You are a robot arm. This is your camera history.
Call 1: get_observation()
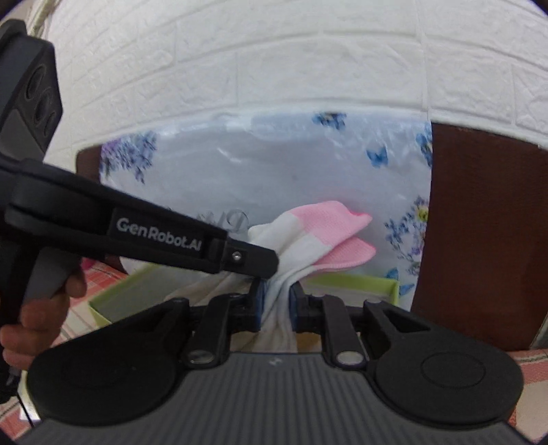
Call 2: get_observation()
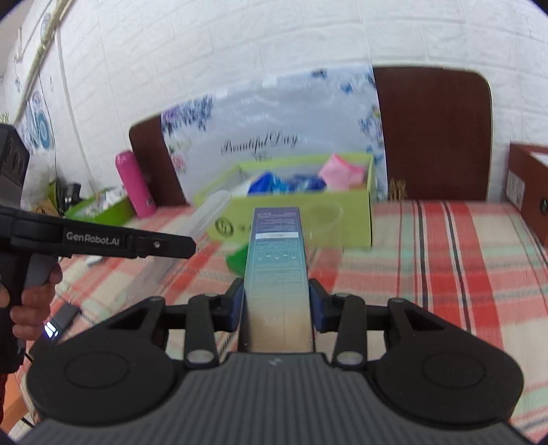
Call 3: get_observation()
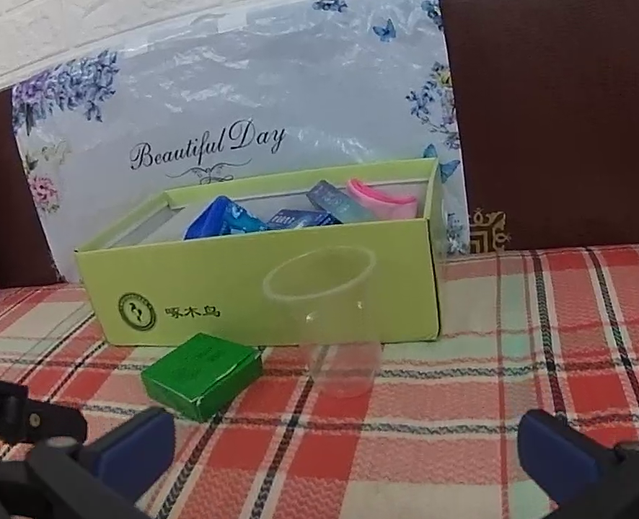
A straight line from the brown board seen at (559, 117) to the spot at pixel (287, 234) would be 26.5 cm long.
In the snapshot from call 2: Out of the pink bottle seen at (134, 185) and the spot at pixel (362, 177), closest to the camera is the spot at pixel (362, 177).
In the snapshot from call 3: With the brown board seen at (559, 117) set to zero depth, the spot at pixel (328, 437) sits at -13.3 cm.
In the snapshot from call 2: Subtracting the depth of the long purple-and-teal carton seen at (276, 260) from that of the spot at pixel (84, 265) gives 33.6 cm.
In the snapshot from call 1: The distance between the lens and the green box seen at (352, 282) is 24.0 cm.
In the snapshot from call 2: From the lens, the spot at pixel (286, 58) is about 40.3 cm away.
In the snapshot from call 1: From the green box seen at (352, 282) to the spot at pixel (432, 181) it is 12.3 cm.
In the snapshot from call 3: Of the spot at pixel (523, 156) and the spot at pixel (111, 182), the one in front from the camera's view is the spot at pixel (523, 156).
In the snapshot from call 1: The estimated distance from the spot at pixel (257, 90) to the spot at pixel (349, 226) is 18.1 cm.
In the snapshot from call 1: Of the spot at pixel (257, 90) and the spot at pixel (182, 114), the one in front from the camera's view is the spot at pixel (257, 90).
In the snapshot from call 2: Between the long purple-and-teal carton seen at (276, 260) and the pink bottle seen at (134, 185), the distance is 62.5 cm.
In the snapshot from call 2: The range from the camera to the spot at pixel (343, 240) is 34.2 cm.
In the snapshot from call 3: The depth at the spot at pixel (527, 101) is 42.7 cm.
